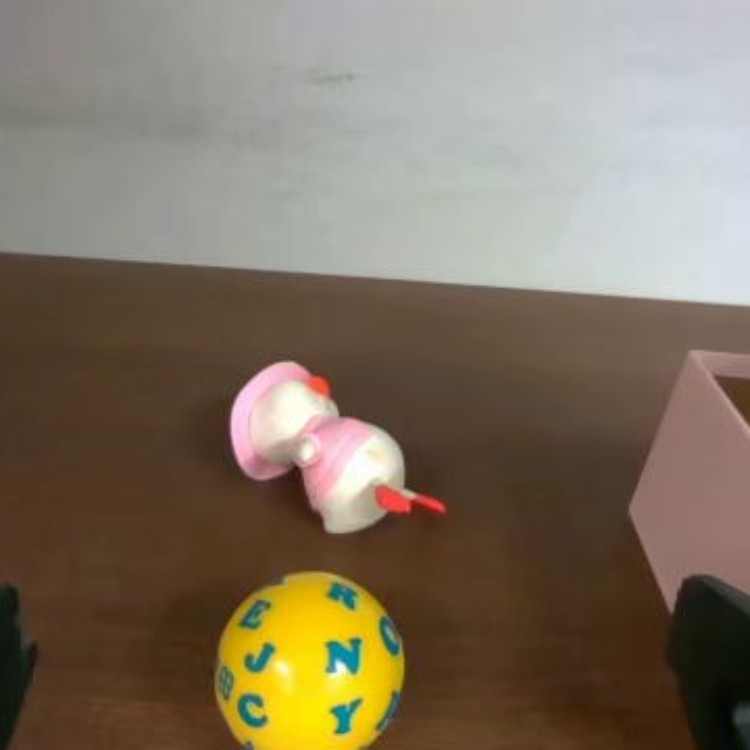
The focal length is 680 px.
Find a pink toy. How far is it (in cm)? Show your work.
Pixel: (292, 430)
Edges: (241, 389), (384, 511)
Span in pixels = sqrt((384 - 241)**2 + (511 - 389)**2) = 188 px
Actual span ~ 10.0 cm
Depth = focal length * actual span / span in pixels = 680 * 10.0 / 188 = 36.2 cm
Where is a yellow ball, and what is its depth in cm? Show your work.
Pixel: (309, 665)
Edges: (217, 661), (403, 661)
Span in pixels = 403 - 217 = 186 px
Actual span ~ 6.5 cm
Depth = focal length * actual span / span in pixels = 680 * 6.5 / 186 = 23.8 cm
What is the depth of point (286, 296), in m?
0.576
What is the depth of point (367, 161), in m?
0.570
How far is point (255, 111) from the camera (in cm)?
55.1
